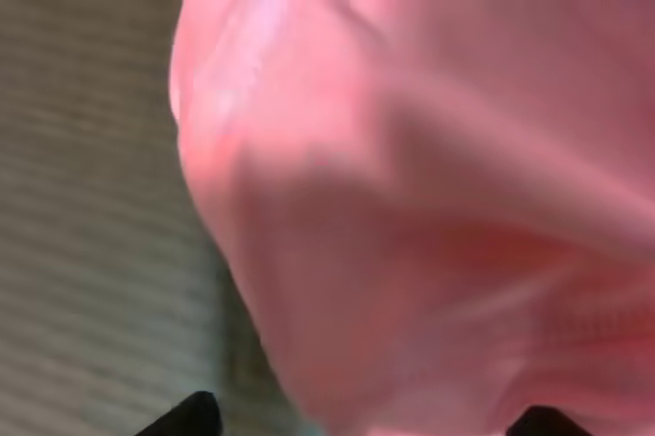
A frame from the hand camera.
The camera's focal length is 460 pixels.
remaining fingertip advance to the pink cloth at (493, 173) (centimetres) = 1.7
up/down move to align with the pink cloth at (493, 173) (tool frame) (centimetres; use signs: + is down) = -4.7
